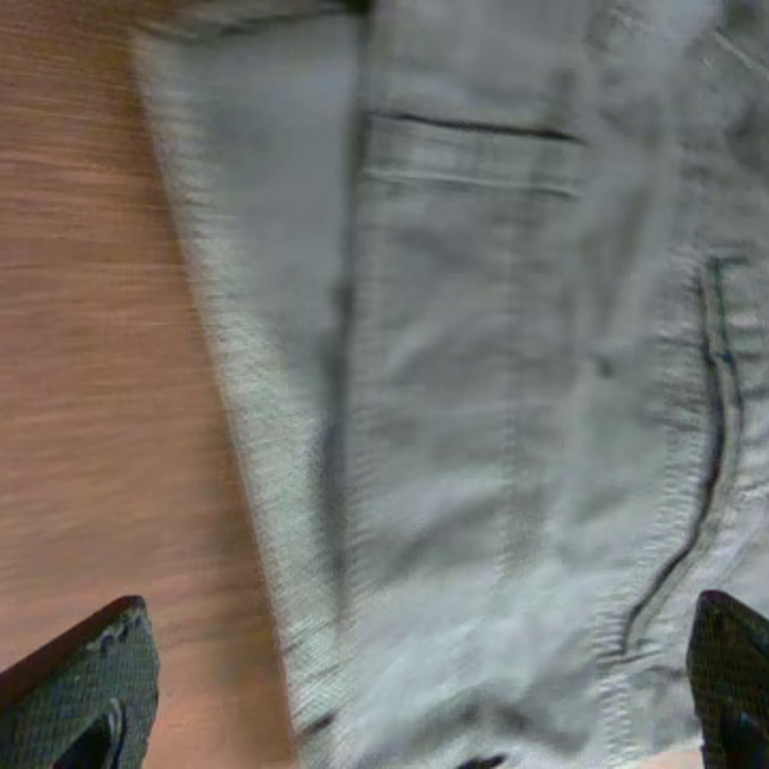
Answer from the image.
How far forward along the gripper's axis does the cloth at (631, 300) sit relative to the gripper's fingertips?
About 0.12 m.
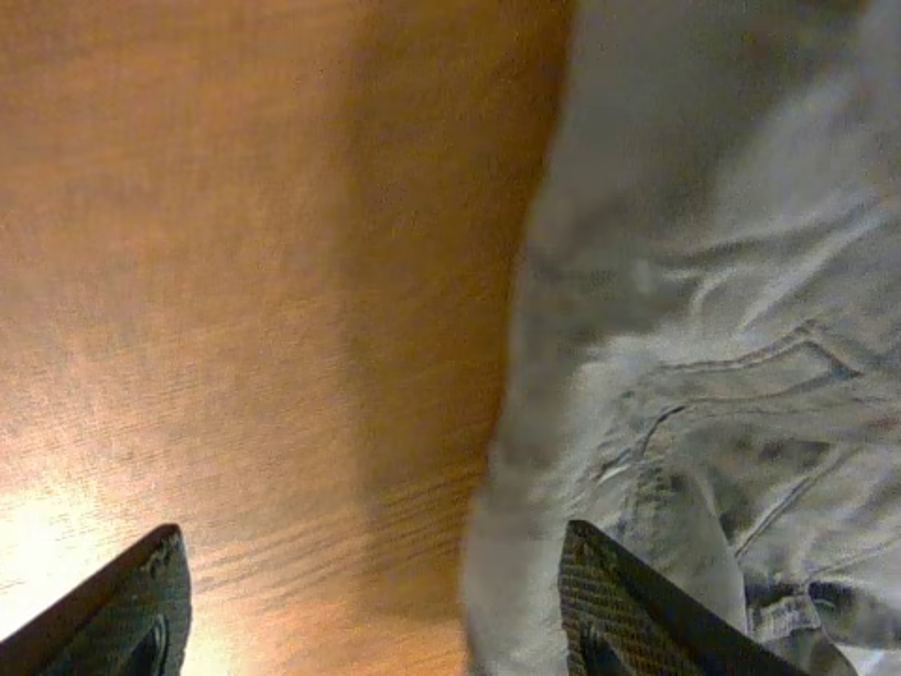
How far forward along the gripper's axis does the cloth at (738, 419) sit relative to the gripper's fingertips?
About 0.12 m.
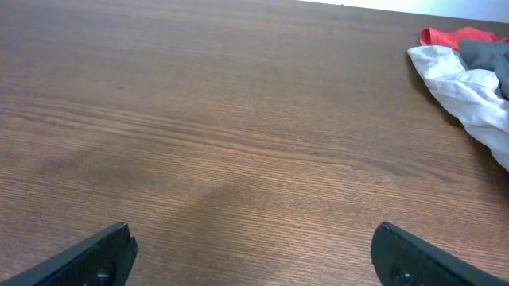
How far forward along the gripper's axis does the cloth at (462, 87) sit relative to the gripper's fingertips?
About 0.24 m.
